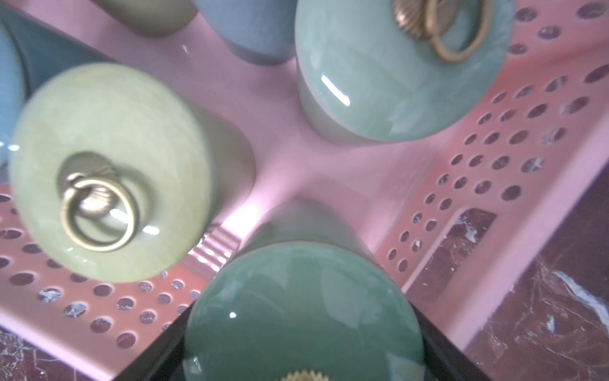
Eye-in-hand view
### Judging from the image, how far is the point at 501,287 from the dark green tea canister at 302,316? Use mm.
93 mm

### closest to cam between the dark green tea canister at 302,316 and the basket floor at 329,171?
The dark green tea canister

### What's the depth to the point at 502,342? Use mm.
188 mm

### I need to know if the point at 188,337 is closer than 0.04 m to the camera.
No

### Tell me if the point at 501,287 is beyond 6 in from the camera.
No

